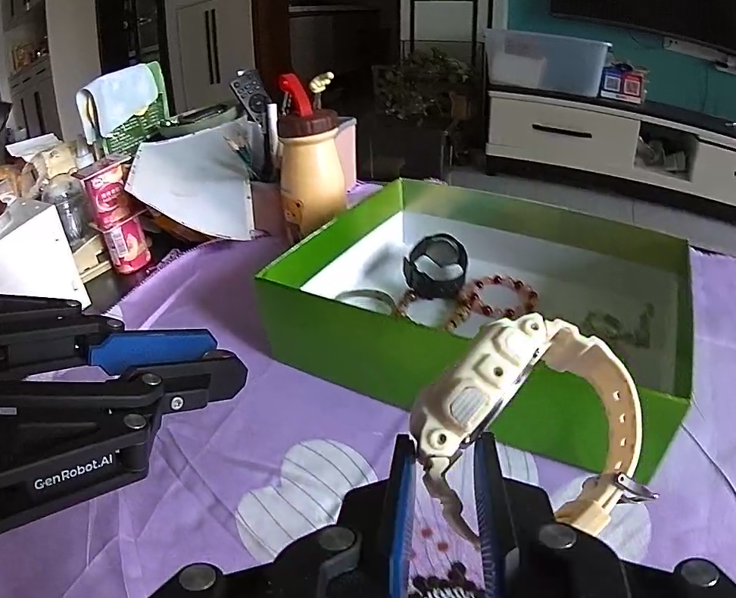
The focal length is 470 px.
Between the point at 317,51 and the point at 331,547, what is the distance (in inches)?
138.84

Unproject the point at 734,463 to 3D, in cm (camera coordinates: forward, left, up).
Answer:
(21.6, -23.2, -10.5)

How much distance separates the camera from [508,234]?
410 mm

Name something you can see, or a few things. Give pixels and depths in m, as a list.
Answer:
- cream watch (503, 380): 0.104 m

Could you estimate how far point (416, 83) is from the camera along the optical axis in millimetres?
1865

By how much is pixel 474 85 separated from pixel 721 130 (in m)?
1.040

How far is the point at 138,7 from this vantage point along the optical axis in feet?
9.725

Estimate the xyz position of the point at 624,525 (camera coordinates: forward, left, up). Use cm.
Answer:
(20.3, -13.5, -12.3)

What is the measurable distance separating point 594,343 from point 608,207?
173.0 centimetres

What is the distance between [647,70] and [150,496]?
2.086m

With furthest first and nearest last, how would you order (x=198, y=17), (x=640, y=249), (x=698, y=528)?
(x=198, y=17) > (x=640, y=249) > (x=698, y=528)

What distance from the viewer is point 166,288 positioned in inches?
17.60

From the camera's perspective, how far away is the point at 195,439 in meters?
0.287

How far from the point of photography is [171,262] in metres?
0.479

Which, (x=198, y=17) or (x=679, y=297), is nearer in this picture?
(x=679, y=297)

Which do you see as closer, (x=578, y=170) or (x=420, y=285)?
(x=420, y=285)

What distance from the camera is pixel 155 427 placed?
0.455 feet

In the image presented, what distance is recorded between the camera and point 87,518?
0.770ft
